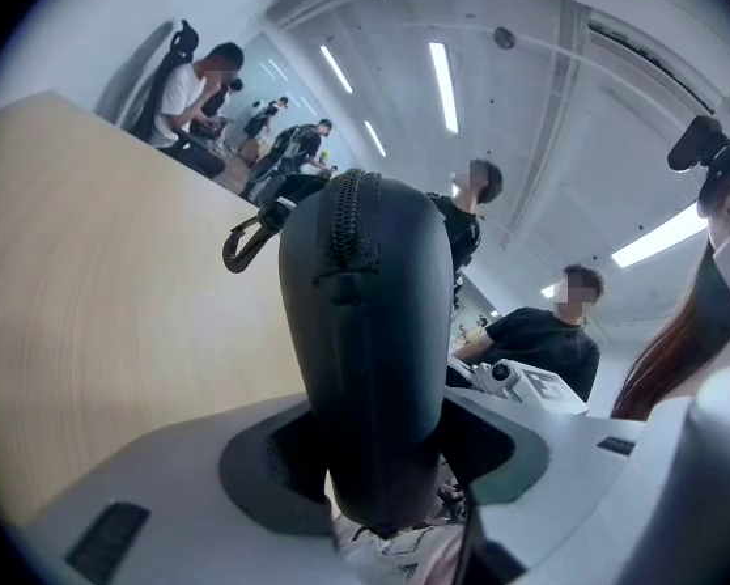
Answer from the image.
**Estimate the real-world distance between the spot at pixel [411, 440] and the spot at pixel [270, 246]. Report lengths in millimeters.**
733 mm.

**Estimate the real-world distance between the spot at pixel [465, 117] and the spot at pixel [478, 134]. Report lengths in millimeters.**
365 mm.

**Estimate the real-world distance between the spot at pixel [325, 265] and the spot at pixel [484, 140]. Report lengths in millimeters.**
3978 mm.

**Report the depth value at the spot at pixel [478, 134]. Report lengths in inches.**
96.6 in.

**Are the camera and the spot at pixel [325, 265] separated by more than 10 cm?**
No.

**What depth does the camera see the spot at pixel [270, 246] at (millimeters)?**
670 mm.

